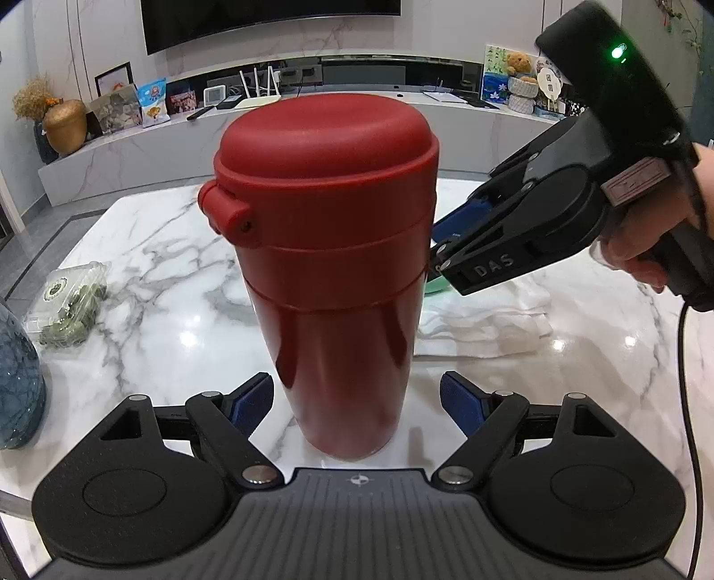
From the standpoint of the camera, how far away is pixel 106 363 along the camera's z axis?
0.700 feet

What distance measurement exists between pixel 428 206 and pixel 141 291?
300 millimetres

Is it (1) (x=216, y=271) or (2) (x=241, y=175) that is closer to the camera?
(2) (x=241, y=175)

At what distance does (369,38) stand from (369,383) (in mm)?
1521

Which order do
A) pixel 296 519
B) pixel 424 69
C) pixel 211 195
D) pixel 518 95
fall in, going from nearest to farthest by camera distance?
pixel 296 519 < pixel 211 195 < pixel 518 95 < pixel 424 69

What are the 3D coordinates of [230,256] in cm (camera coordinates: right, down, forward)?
(-12.4, -4.0, 30.3)

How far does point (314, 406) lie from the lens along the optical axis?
0.125m

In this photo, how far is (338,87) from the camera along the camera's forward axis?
126.5 centimetres

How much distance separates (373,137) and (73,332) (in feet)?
1.002

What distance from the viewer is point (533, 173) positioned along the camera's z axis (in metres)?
0.126

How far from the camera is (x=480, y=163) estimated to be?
1273 mm

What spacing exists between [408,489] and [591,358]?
0.763 feet

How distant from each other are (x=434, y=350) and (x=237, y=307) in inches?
6.13

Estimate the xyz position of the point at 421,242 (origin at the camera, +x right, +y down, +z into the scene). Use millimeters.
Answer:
(16, -14, 83)

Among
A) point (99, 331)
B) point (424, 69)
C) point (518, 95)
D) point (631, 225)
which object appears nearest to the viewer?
point (631, 225)

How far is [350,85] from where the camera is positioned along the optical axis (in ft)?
4.185

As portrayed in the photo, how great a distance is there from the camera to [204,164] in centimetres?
129.6

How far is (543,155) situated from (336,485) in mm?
158

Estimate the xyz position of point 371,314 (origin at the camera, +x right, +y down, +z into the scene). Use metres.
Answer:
(0.003, 0.004, 0.088)

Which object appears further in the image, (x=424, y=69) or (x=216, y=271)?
(x=424, y=69)

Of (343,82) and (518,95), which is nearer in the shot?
(518,95)

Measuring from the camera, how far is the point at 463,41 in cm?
108.3

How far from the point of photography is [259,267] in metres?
0.080
